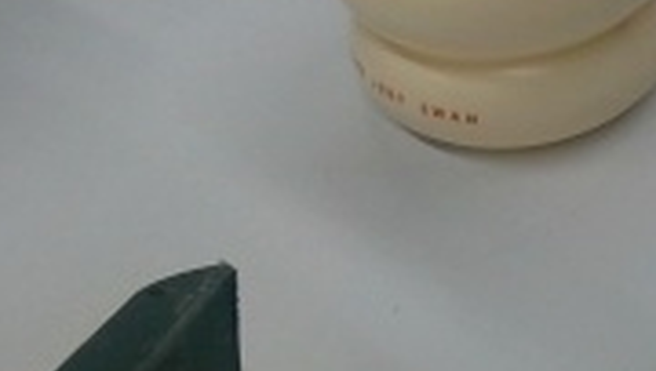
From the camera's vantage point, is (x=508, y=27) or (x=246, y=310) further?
(x=246, y=310)

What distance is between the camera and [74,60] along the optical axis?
0.325 m

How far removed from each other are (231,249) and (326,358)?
0.051 meters

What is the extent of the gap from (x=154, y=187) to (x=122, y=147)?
2.8cm

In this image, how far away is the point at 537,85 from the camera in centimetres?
20.4

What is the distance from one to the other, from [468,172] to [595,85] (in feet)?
0.144

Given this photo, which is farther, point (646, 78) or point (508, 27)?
point (646, 78)

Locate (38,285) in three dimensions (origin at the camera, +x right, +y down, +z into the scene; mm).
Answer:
(-83, 30, 243)

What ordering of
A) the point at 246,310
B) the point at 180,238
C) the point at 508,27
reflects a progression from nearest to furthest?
the point at 508,27
the point at 246,310
the point at 180,238

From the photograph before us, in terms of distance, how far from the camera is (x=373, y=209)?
22.8cm

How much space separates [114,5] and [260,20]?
2.79 inches

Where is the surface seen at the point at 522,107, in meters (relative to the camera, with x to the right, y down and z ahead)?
(0.052, -0.021, 0.207)

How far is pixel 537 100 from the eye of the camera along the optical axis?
206 mm

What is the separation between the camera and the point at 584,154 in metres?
0.221

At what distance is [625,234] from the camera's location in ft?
0.648

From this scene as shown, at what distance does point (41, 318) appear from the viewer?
233mm

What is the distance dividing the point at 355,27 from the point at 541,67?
63 mm

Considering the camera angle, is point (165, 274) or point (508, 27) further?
point (165, 274)

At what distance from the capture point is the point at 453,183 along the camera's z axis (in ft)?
0.744

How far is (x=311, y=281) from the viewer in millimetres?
215

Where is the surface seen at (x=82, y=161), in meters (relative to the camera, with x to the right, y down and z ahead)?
(-0.080, -0.007, 0.279)

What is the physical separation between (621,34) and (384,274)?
0.089 meters

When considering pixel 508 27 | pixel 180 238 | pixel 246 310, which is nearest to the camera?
pixel 508 27
